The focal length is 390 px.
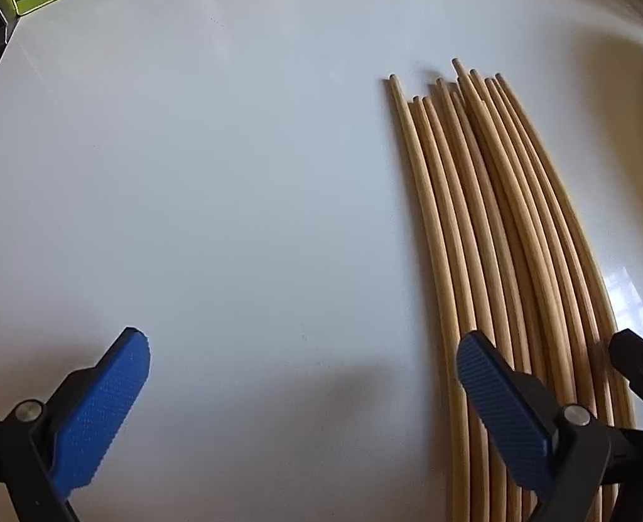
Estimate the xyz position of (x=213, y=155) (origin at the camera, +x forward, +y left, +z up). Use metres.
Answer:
(0.164, 0.049, 0.047)

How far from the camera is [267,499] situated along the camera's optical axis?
11.7 centimetres

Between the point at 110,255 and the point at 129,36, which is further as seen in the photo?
the point at 129,36

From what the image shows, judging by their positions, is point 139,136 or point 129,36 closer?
point 139,136

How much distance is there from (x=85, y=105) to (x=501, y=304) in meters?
0.233

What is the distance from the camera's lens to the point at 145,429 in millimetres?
123

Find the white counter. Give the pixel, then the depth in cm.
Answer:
(192, 179), 16.0 cm

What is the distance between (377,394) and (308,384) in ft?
0.081

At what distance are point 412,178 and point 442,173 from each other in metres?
0.013

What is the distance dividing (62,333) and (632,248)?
0.901 ft

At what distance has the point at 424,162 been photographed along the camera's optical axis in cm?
16.1

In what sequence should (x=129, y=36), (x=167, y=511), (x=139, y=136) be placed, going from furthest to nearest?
(x=129, y=36) > (x=139, y=136) > (x=167, y=511)

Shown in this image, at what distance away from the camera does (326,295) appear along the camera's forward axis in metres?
0.144

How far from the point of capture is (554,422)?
7.0cm

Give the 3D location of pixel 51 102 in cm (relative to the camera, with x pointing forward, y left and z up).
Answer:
(17.8, 16.5, 9.3)

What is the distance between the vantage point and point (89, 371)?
83 mm

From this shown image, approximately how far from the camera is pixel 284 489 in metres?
0.118

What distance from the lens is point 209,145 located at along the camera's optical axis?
0.545 feet
